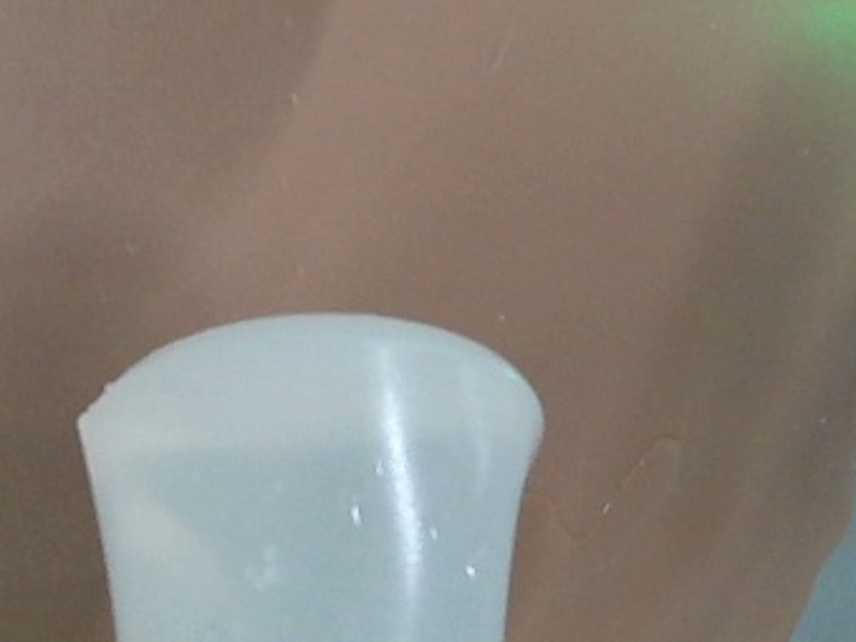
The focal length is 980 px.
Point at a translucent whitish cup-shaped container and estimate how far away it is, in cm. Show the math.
Position in the image: (309, 478)
Edge pixels: (117, 617), (503, 617)
Apparent span = 503 - 117 = 386 px
True span ≈ 5.0 cm
Distance from the camera = focal length · true span / apparent span = 980 · 5.0 / 386 = 12.7 cm
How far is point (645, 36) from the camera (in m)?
0.332
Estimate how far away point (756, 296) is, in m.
0.476
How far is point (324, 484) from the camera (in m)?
0.120
